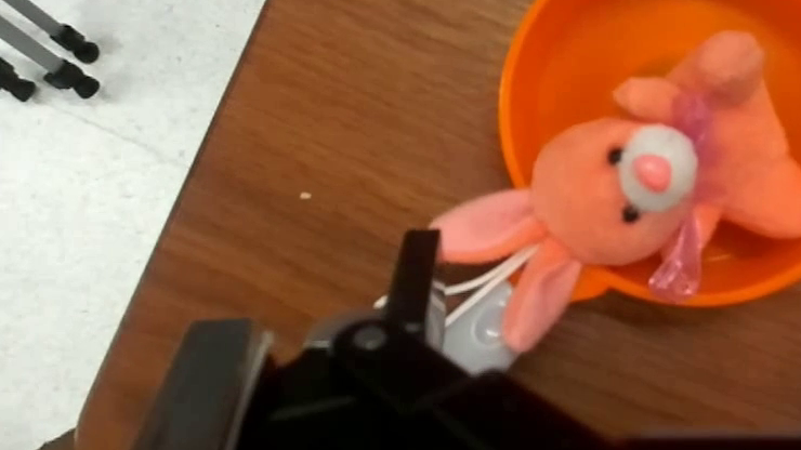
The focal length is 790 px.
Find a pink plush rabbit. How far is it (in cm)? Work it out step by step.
Position in the image: (632, 193)
Edge pixels: (585, 122), (677, 296)
Size in the image = √((677 - 585)² + (296 - 122)²) = 197 px
Real size ≈ 4.4 cm
Depth = focal length × real size / size in the image = 790 × 4.4 / 197 = 17.6 cm
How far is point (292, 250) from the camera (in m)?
0.220
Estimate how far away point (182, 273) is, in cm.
22.2
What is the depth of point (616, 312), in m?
0.212
